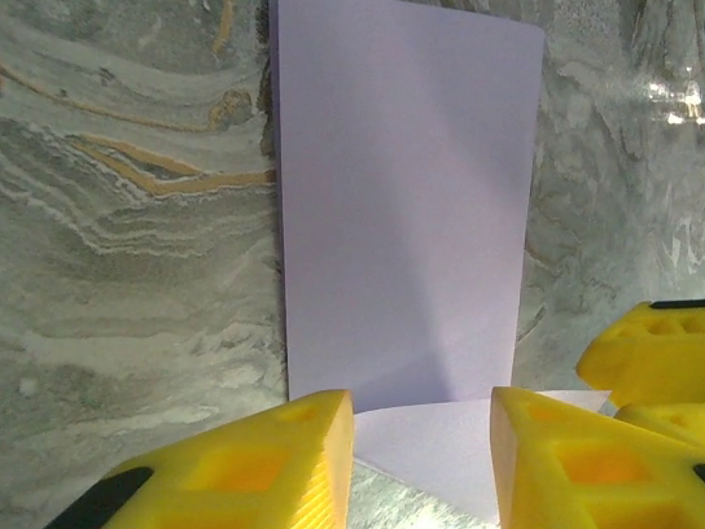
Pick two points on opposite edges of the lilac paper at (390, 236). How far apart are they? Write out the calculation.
True span ~ 11.0 cm
Endpoints: (374, 407), (412, 3)
Span in pixels = sqrt((412 - 374)**2 + (407 - 3)**2) = 406 px
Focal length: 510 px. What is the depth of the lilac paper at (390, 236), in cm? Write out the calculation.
Distance from the camera = focal length * true span / span in pixels = 510 * 11.0 / 406 = 13.8 cm
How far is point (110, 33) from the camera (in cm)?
7.9
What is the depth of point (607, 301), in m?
0.288
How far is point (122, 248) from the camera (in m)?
0.086
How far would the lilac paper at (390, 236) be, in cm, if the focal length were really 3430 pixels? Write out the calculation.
Distance from the camera = focal length * true span / span in pixels = 3430 * 11.0 / 406 = 92.9 cm
